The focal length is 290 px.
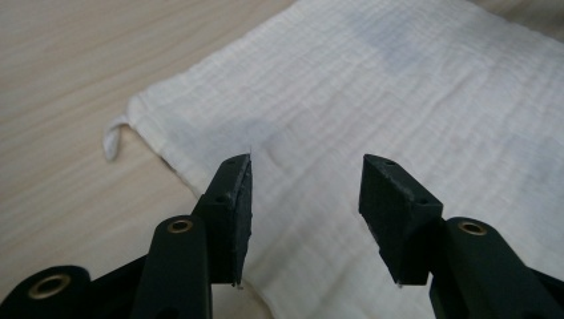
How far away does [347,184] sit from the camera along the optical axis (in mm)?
169

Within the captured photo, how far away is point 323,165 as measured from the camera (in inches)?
6.86

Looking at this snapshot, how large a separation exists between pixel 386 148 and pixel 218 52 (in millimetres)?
141

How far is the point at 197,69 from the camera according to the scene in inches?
8.23

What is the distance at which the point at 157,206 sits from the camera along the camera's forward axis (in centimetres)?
15.7

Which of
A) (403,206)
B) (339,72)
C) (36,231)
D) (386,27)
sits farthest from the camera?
(386,27)

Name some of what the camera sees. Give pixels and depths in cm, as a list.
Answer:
- cloth (398,85): 21.0 cm

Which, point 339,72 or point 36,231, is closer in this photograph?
point 36,231

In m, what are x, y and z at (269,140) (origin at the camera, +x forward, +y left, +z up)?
(0.181, 0.008, 0.012)

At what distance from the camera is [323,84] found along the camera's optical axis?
208mm

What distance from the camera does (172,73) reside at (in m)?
0.207

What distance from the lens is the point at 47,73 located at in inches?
7.88

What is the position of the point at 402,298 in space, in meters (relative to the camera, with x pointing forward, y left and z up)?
(0.140, -0.058, -0.068)

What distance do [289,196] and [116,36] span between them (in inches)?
7.33

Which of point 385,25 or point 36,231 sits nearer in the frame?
point 36,231

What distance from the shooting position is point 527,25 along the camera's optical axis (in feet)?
0.836

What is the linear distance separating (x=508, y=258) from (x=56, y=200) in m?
0.195

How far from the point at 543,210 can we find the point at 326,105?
14.2 centimetres
